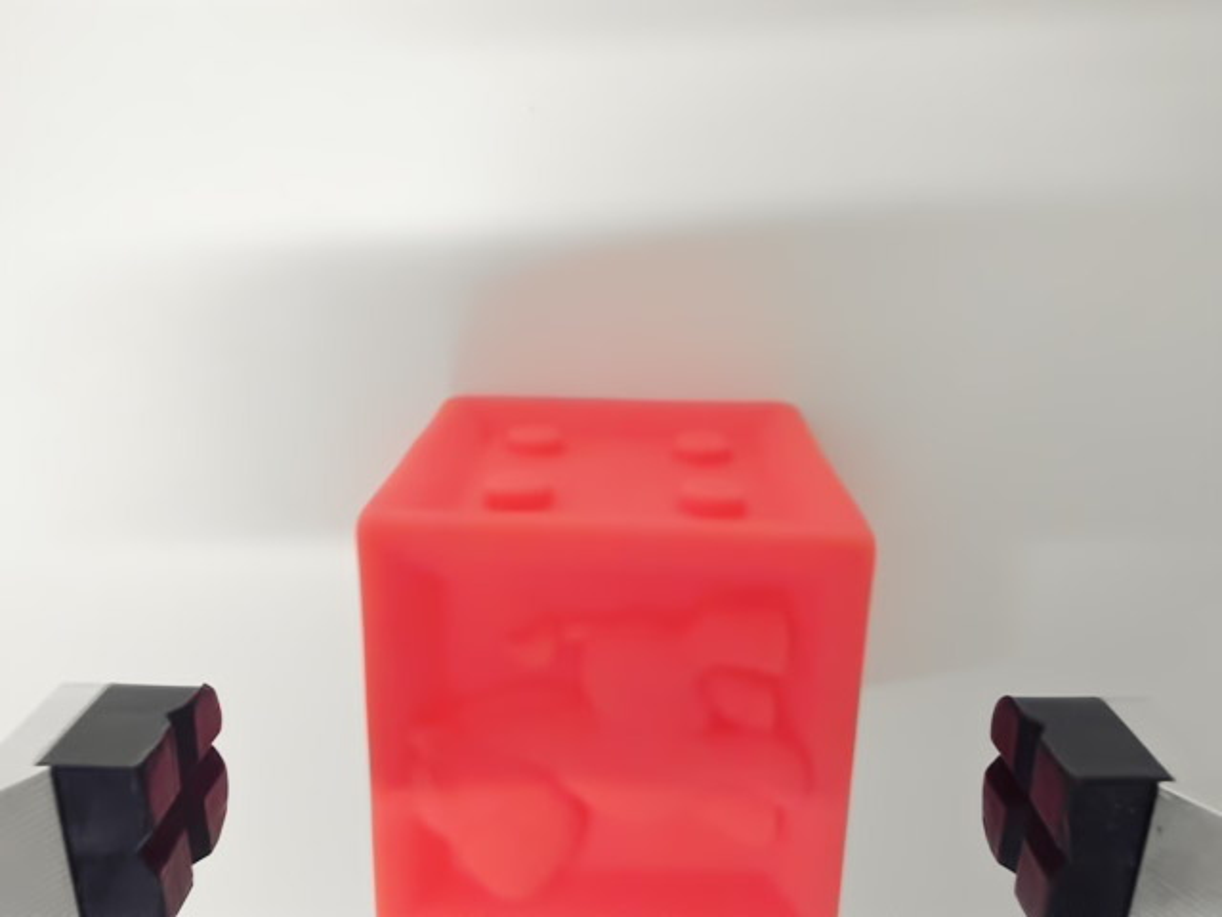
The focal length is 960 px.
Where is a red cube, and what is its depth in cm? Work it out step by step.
Pixel: (617, 591)
Endpoints: (367, 657), (862, 657)
Size in pixels = 862 − 367 = 495 px
Real size ≈ 5.3 cm
Depth = focal length × real size / size in pixels = 960 × 5.3 / 495 = 10.3 cm
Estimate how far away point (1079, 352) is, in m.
0.14
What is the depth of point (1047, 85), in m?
0.13
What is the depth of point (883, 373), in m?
0.15
